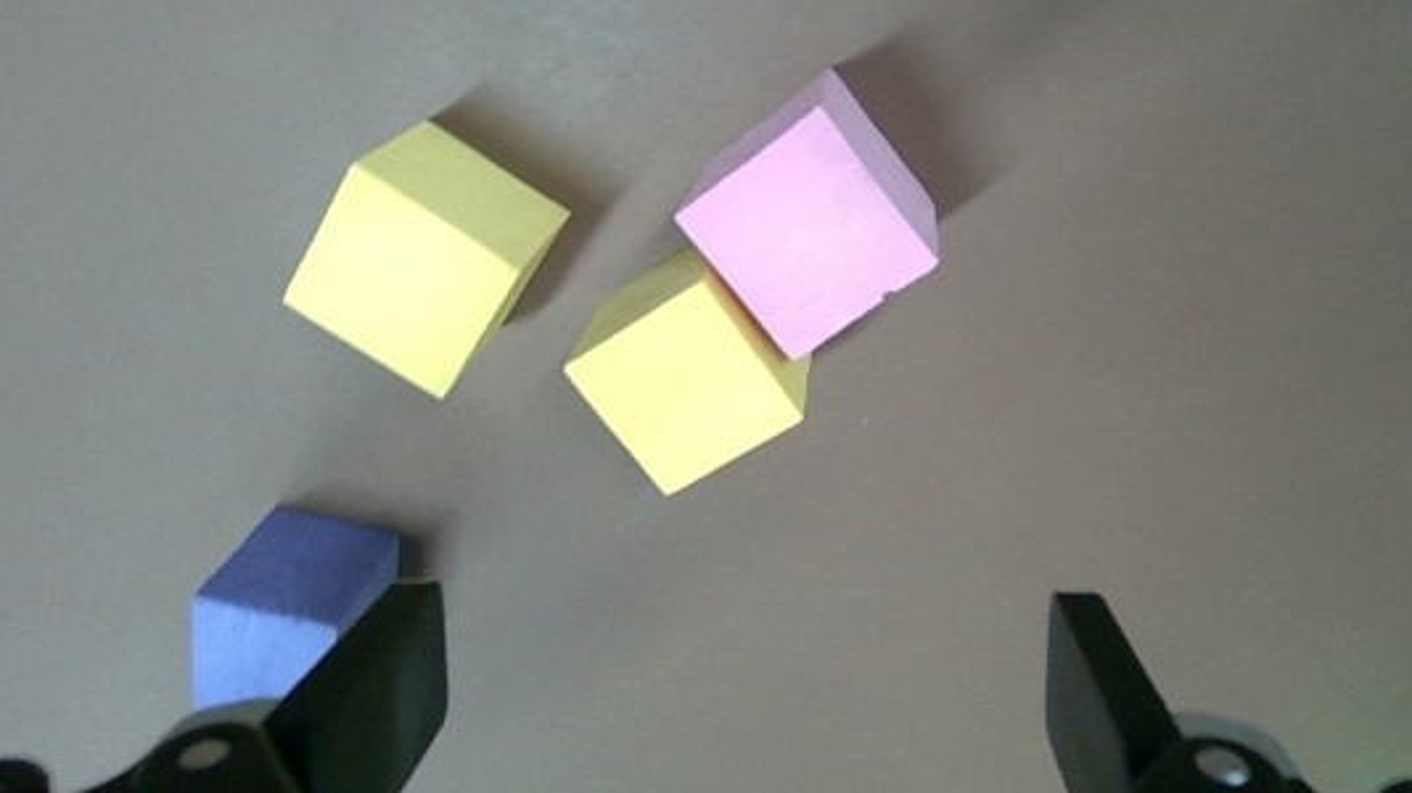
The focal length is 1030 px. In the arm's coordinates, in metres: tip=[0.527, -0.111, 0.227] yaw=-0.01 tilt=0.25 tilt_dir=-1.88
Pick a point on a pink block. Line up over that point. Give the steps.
Pink block: at (807, 212)
Where the gripper would land: (820, 274)
Offset right in the image ≈ -0.004 m
Offset up in the image ≈ 0.021 m
Image right, in the arm's axes = (cos(yaw), sin(yaw)) = (cos(-0.01), sin(-0.01)) = (1.000, -0.010)
Image up, in the arm's axes = (-sin(yaw), cos(yaw)) = (0.010, 1.000)
Move = offset right * image right + offset up * image up = -0.004 * (1.000, -0.010) + 0.021 * (0.010, 1.000) = (-0.004, 0.021) m
Goal = tip + move = (0.527, -0.111) + (-0.004, 0.021) = (0.523, -0.090) m
Length of the move = sqrt((-0.004)^2 + 0.021^2) = 0.021 m
Lined up before moving (within 0.02 m)? 0.021 >= 0.02, so no
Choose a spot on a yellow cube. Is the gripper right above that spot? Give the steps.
Yellow cube: at (429, 244)
Where the gripper would land: (820, 274)
Offset right in the image ≈ -0.128 m
Offset up in the image ≈ 0.010 m
Image right, in the arm's axes = (cos(yaw), sin(yaw)) = (cos(-0.01), sin(-0.01)) = (1.000, -0.010)
Image up, in the arm's axes = (-sin(yaw), cos(yaw)) = (0.010, 1.000)
Move = offset right * image right + offset up * image up = -0.128 * (1.000, -0.010) + 0.010 * (0.010, 1.000) = (-0.128, 0.011) m
Goal = tip + move = (0.527, -0.111) + (-0.128, 0.011) = (0.399, -0.100) m
Length of the move = sqrt((-0.128)^2 + 0.011^2) = 0.128 m
Lined up (within 0.02 m)? 0.128 >= 0.02, so no
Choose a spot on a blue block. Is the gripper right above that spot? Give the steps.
Blue block: at (308, 574)
Where the gripper would land: (820, 274)
Offset right in the image ≈ -0.215 m
Offset up in the image ≈ -0.143 m
Image right, in the arm's axes = (cos(yaw), sin(yaw)) = (cos(-0.01), sin(-0.01)) = (1.000, -0.010)
Image up, in the arm's axes = (-sin(yaw), cos(yaw)) = (0.010, 1.000)
Move = offset right * image right + offset up * image up = -0.215 * (1.000, -0.010) + (-0.143) * (0.010, 1.000) = (-0.216, -0.141) m
Goal = tip + move = (0.527, -0.111) + (-0.216, -0.141) = (0.311, -0.252) m
Length of the move = sqrt((-0.216)^2 + (-0.141)^2) = 0.258 m
Lined up (within 0.02 m)? 0.258 >= 0.02, so no
